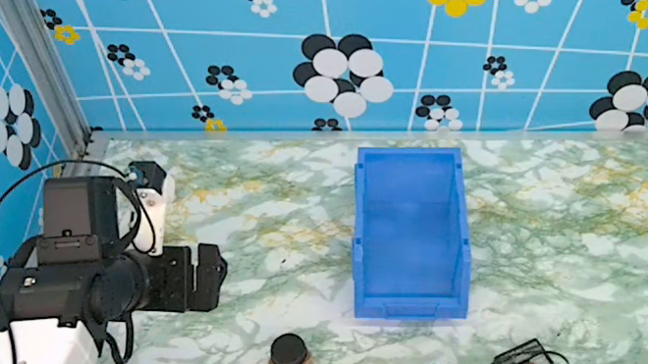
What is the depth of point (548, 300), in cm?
102.5
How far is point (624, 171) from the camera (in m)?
1.179
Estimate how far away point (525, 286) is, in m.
1.039
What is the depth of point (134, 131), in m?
1.264
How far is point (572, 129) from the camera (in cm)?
127.2
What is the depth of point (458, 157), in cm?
105.2
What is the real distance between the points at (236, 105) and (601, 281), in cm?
65.2
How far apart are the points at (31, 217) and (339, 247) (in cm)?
49.2
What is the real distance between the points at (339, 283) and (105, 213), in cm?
47.2
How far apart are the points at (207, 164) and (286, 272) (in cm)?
26.1
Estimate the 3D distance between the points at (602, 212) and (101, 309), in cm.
80.4
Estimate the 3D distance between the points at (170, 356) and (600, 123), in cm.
79.4
